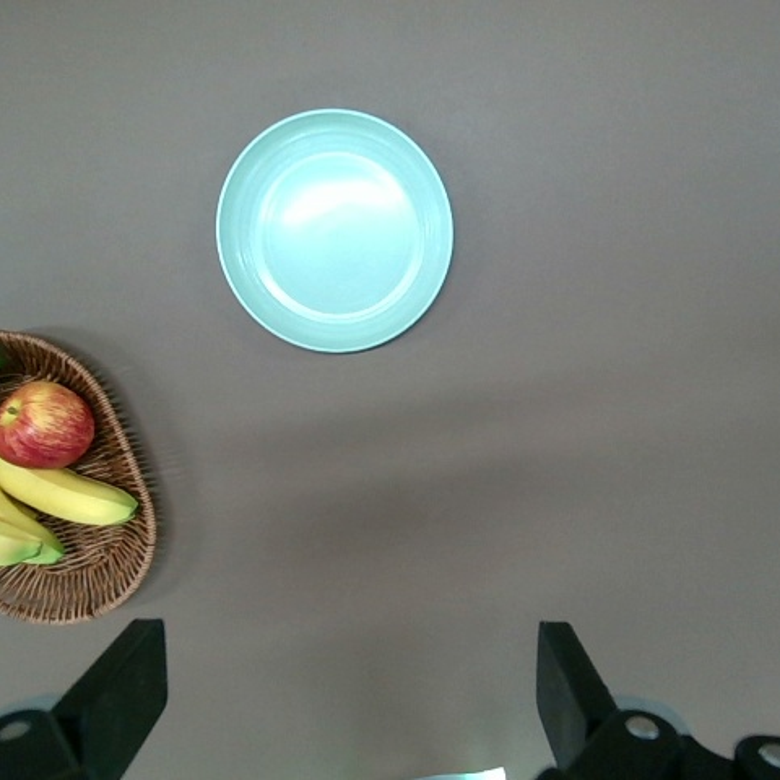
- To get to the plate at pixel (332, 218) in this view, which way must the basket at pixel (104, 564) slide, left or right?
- Right.
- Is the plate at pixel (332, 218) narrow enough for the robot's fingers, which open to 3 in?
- No.
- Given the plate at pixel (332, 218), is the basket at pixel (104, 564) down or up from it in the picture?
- Down.
